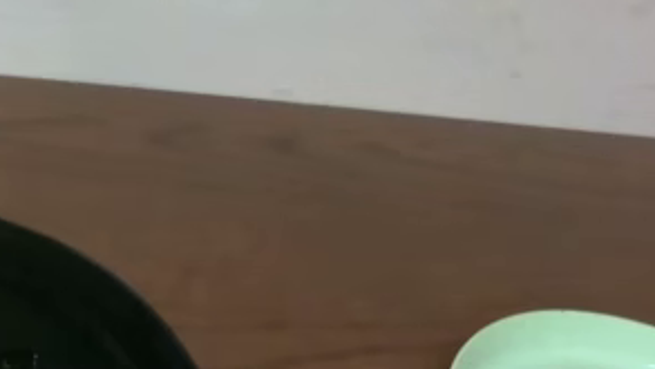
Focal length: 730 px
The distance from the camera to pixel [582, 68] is 65.5 cm.
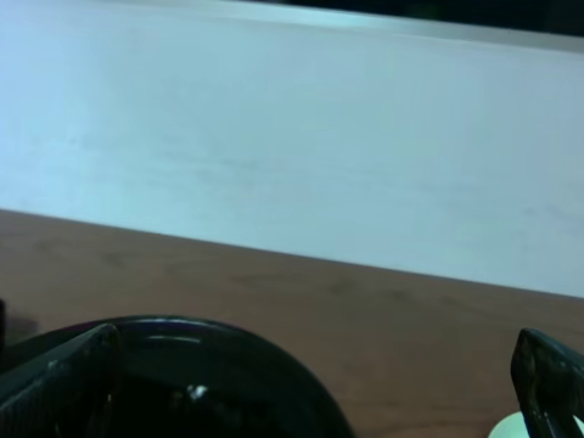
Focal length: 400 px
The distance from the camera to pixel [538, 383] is 8.2 cm.
